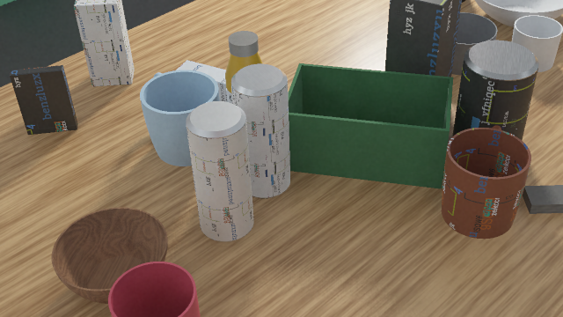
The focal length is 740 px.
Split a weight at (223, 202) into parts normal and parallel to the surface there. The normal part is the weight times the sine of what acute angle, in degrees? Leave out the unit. 0
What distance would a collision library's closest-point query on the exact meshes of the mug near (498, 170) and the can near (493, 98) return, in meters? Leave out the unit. 0.011
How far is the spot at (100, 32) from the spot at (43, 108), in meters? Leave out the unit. 0.118
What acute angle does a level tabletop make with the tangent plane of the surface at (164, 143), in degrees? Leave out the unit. 83
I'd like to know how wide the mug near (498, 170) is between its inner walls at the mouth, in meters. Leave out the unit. 0.071
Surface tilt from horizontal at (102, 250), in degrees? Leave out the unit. 53
